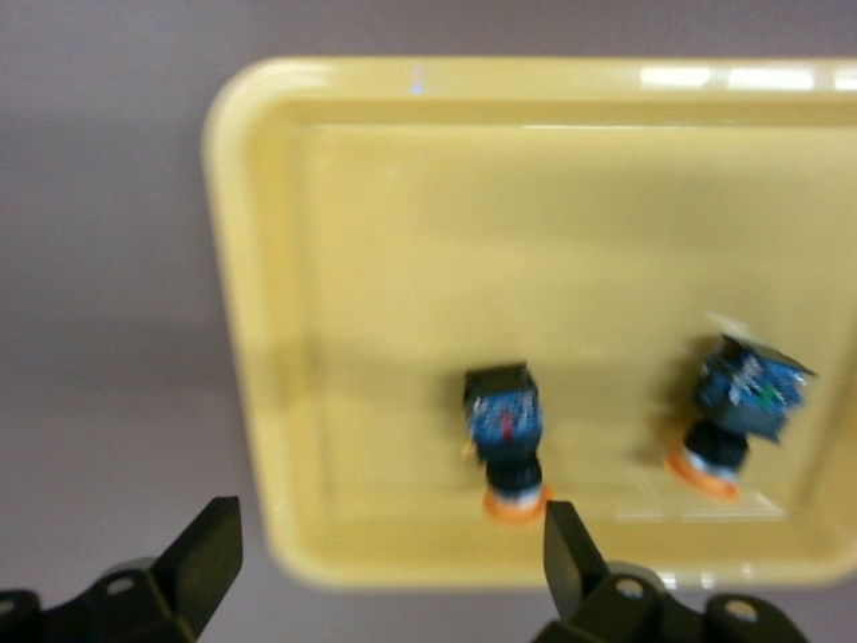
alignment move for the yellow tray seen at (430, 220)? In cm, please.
1.1cm right, then 9.8cm up.
